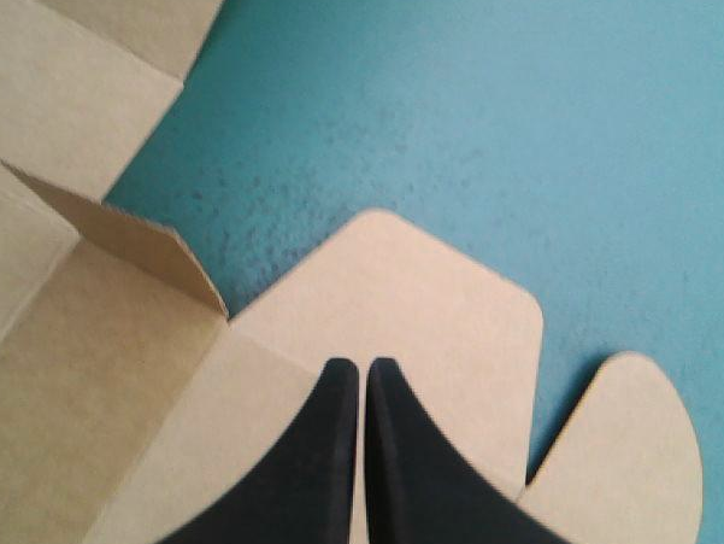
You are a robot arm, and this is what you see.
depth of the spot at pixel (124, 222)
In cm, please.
24.5 centimetres
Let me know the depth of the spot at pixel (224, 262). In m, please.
0.327 metres
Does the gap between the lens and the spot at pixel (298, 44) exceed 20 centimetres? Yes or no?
yes
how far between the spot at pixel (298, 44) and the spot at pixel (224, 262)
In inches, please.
5.4 inches
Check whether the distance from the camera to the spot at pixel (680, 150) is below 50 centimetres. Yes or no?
yes
